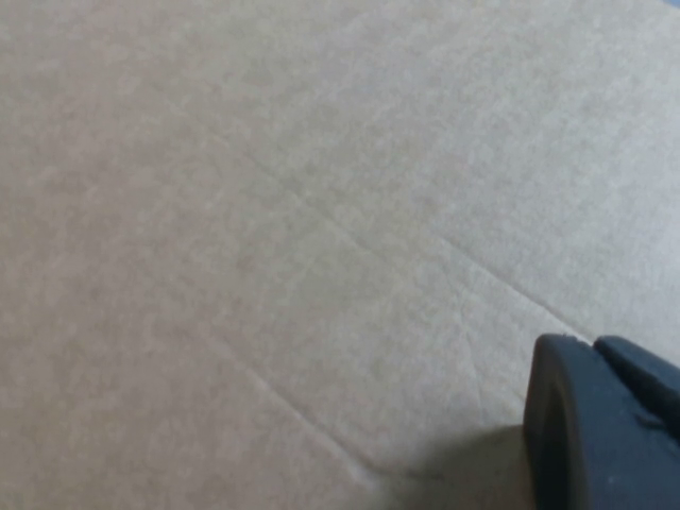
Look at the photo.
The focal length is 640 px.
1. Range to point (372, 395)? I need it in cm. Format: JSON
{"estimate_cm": 12.9}
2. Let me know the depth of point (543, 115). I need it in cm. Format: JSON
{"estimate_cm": 18.8}
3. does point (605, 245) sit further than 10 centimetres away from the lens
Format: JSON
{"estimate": true}
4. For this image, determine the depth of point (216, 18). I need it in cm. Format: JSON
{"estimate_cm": 21.2}
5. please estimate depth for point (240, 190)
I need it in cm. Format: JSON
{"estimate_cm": 16.3}
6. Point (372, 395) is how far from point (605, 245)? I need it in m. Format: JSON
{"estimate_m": 0.072}
